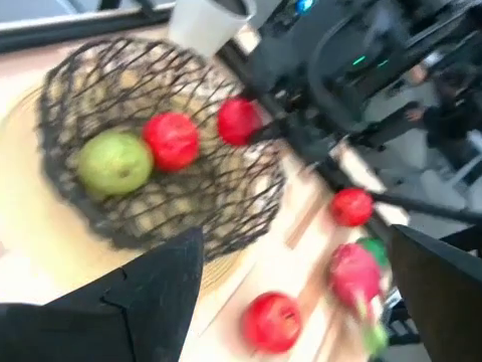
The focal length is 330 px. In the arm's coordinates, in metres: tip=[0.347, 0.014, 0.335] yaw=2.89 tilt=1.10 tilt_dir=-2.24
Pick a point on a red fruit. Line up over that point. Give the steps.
Red fruit: pixel (270, 322)
Going straight down, the gripper lands at: (71, 352)
Error right in the image ≈ 0.208 m
Error up in the image ≈ 0.043 m
Image right, in the arm's axes = (cos(yaw), sin(yaw)) = (cos(2.89), sin(2.89)) = (-0.969, 0.249)
Image up, in the arm's axes = (-sin(yaw), cos(yaw)) = (-0.249, -0.969)
Move = error right × image right + error up × image up = 0.208 × (-0.969, 0.249) + 0.043 × (-0.249, -0.969) = (-0.212, 0.010) m
Goal = tip + move = (0.347, 0.014) + (-0.212, 0.010) = (0.135, 0.024) m
Length of the move = √((-0.212)² + 0.010²) = 0.212 m
Lined up to begin with (within 0.02 m)? 0.212 ≥ 0.02, so no
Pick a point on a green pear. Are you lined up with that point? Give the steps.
Green pear: pixel (114, 157)
Going straight down, the gripper lands at: (71, 352)
Error right in the image ≈ -0.029 m (as if seen from straight overhead; perspective puts the point's pixel right of the landing spot)
Error up in the image ≈ 0.186 m
Image right, in the arm's axes = (cos(yaw), sin(yaw)) = (cos(2.89), sin(2.89)) = (-0.969, 0.249)
Image up, in the arm's axes = (-sin(yaw), cos(yaw)) = (-0.249, -0.969)
Move = error right × image right + error up × image up = -0.029 × (-0.969, 0.249) + 0.186 × (-0.249, -0.969) = (-0.018, -0.187) m
Goal = tip + move = (0.347, 0.014) + (-0.018, -0.187) = (0.329, -0.173) m
Length of the move = √((-0.018)² + (-0.187)²) = 0.188 m
Lined up (within 0.02 m)? 0.188 ≥ 0.02, so no
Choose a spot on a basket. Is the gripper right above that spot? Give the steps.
Basket: pixel (126, 79)
Going straight down, the gripper lands at: (71, 352)
Error right in the image ≈ -0.045 m (as if seen from straight overhead; perspective puts the point's pixel right of the landing spot)
Error up in the image ≈ 0.339 m
Image right, in the arm's axes = (cos(yaw), sin(yaw)) = (cos(2.89), sin(2.89)) = (-0.969, 0.249)
Image up, in the arm's axes = (-sin(yaw), cos(yaw)) = (-0.249, -0.969)
Move = error right × image right + error up × image up = -0.045 × (-0.969, 0.249) + 0.339 × (-0.249, -0.969) = (-0.041, -0.340) m
Goal = tip + move = (0.347, 0.014) + (-0.041, -0.340) = (0.306, -0.326) m
Length of the move = √((-0.041)² + (-0.340)²) = 0.342 m
Lined up (within 0.02 m)? 0.342 ≥ 0.02, so no
